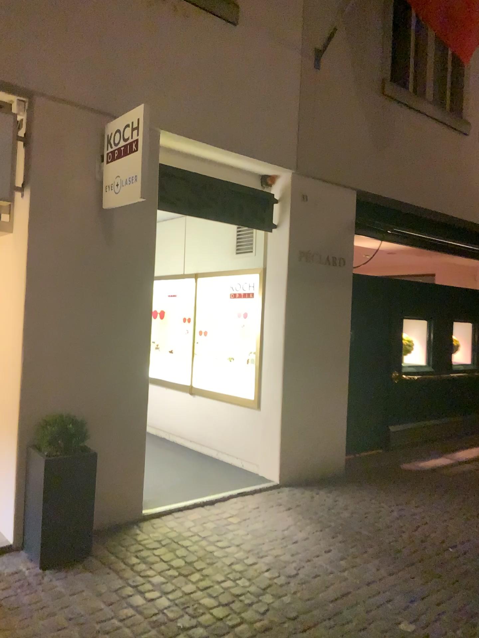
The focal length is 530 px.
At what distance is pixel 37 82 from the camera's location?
359 cm

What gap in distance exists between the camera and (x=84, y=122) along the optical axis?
3855 millimetres

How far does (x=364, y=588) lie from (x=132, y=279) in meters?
2.68

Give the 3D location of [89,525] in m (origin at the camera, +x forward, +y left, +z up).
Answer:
(3.59, 1.00, -1.44)

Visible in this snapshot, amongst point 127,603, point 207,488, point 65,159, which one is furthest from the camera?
point 207,488

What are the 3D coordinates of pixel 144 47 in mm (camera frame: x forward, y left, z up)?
(4098, 721, 2037)

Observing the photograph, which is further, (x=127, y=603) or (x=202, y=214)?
(x=202, y=214)

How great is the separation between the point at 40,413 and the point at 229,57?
3.38 metres

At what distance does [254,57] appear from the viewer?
494cm

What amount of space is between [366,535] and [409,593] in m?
0.79

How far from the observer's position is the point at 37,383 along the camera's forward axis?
369cm

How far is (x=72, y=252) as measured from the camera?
3838 millimetres

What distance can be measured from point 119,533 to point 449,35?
4666 millimetres

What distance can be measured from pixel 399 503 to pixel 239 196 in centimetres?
314

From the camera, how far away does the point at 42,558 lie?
3.36m

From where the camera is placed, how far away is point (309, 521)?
14.1ft

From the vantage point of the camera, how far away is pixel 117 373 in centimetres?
409

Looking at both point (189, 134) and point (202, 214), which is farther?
point (202, 214)

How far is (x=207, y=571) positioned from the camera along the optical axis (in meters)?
3.44

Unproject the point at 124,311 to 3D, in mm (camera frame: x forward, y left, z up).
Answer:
(4113, 878, 4)

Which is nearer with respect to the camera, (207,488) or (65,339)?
(65,339)

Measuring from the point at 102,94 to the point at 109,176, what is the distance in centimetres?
75

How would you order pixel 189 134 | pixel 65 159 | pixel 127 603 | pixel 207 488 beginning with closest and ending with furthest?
pixel 127 603 < pixel 65 159 < pixel 189 134 < pixel 207 488
